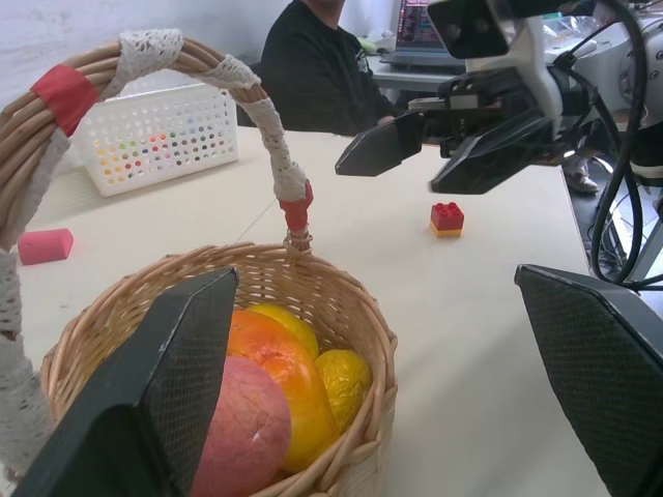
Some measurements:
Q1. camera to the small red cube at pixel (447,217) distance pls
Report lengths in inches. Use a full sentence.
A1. The distance between the lens and the small red cube at pixel (447,217) is 19.1 in.

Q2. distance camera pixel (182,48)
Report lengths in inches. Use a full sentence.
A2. Pixel (182,48) appears at a camera distance of 6.1 in.

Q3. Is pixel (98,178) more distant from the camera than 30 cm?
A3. Yes

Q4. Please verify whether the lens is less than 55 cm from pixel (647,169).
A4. Yes

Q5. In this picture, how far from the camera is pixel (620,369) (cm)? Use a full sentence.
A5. The range from the camera to pixel (620,369) is 6.7 cm.

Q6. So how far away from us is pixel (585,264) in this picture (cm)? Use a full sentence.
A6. In this image, the depth of pixel (585,264) is roughly 44.4 cm.

